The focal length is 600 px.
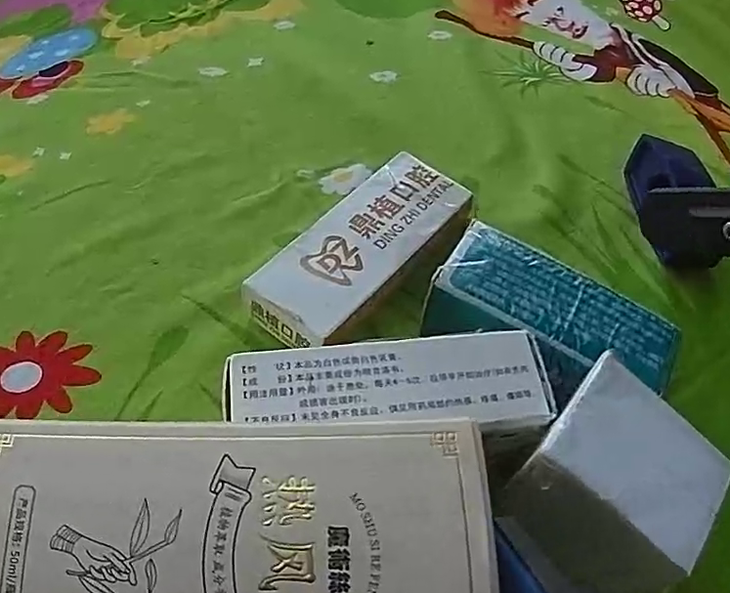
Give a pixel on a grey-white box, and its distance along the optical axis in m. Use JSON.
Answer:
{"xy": [619, 479], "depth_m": 0.115}

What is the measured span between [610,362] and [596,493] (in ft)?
0.11

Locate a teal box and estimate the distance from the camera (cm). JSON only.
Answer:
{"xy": [551, 301], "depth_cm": 15.6}

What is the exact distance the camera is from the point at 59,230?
0.19 meters

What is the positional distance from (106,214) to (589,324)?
0.534 feet

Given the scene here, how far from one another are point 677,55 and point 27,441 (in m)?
0.40

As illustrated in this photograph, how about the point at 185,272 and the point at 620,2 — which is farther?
the point at 620,2

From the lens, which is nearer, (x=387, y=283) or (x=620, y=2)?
(x=387, y=283)

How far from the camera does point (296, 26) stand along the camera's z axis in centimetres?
28.7

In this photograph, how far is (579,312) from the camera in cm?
15.5

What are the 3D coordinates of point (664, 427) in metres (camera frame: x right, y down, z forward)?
(0.070, 0.027, 0.124)

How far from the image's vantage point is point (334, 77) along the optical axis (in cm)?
25.9

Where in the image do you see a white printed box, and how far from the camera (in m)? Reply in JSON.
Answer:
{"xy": [385, 375], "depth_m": 0.132}

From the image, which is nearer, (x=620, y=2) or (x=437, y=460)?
(x=437, y=460)

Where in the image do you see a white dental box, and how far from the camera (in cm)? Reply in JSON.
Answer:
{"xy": [357, 253], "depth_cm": 17.4}

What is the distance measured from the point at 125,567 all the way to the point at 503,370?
0.296ft

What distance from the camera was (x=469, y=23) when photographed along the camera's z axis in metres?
0.30

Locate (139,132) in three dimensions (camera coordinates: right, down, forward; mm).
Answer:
(-90, -69, 229)

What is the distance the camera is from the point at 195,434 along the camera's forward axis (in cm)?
10.0

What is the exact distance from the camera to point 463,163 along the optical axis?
0.23 metres

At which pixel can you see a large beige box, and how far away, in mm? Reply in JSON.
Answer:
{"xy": [227, 554], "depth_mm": 88}

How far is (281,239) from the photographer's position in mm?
197
